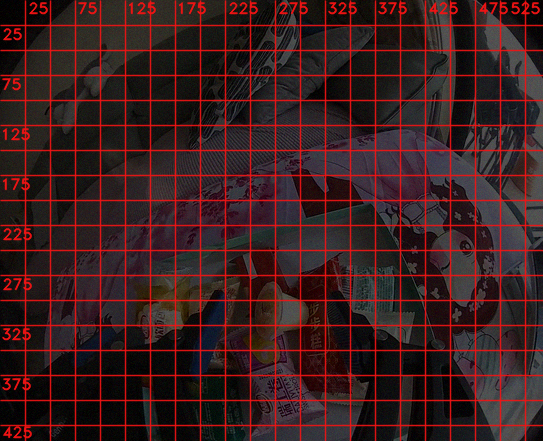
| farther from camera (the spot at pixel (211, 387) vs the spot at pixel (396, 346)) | spot at pixel (211, 387) |
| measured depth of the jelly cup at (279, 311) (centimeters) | 15 |
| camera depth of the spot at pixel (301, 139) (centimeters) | 38 |
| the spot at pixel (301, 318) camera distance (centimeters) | 16 |
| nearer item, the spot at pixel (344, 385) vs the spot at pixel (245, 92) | spot at pixel (344, 385) |
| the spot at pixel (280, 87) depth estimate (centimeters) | 38 |
